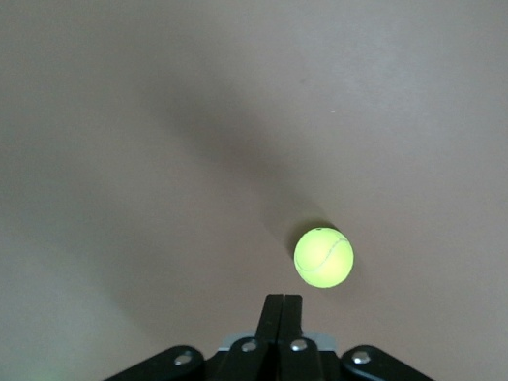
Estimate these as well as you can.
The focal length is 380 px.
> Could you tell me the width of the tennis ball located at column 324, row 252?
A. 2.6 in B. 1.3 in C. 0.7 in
A
